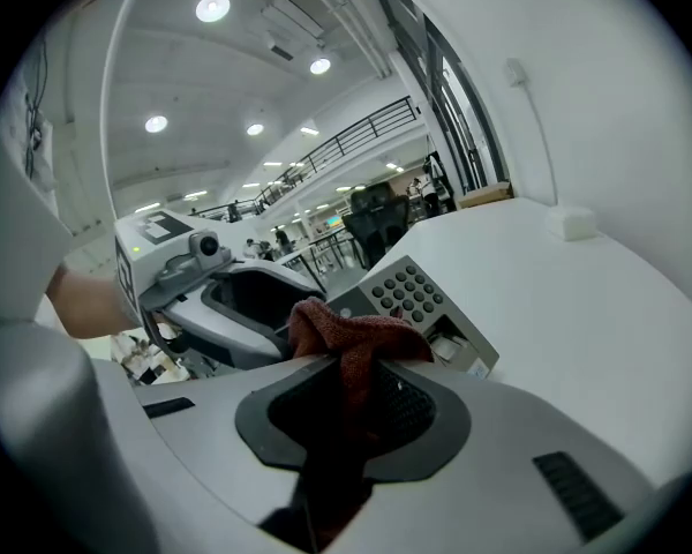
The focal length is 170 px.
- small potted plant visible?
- nope
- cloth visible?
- yep
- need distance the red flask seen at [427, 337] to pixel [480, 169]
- I can't tell, because I don't see any red flask.
